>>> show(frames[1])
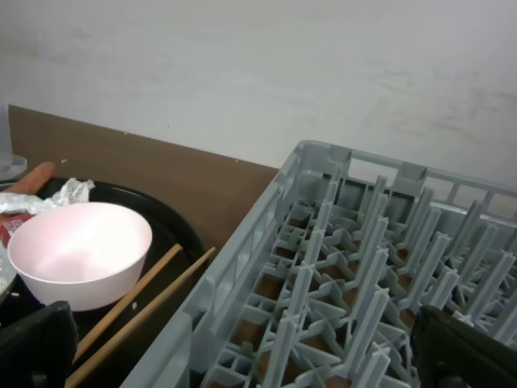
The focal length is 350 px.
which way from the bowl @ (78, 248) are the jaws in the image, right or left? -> right
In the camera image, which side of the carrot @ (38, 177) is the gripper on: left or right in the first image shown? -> right
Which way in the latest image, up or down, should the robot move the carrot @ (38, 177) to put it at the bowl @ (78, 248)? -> down
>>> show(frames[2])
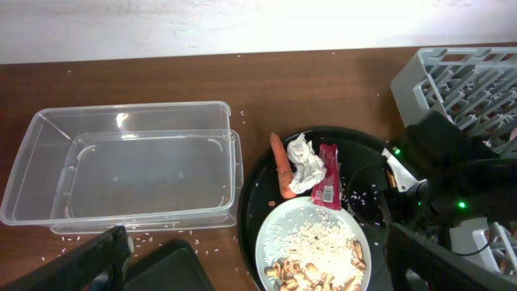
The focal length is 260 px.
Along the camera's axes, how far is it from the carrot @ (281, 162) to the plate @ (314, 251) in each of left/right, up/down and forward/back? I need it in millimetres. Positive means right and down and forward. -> (51, 145, -46)
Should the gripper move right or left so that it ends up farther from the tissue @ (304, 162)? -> left
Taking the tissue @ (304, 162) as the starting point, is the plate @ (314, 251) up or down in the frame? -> down
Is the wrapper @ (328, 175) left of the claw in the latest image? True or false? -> false
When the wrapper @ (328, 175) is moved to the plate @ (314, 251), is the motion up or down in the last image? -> down
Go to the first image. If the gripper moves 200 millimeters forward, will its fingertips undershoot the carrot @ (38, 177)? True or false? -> true
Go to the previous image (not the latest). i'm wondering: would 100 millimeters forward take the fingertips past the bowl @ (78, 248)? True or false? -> false
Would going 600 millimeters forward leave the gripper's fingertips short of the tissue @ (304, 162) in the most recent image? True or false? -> false
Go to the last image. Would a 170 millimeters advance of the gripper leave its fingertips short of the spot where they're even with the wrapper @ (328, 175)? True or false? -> true
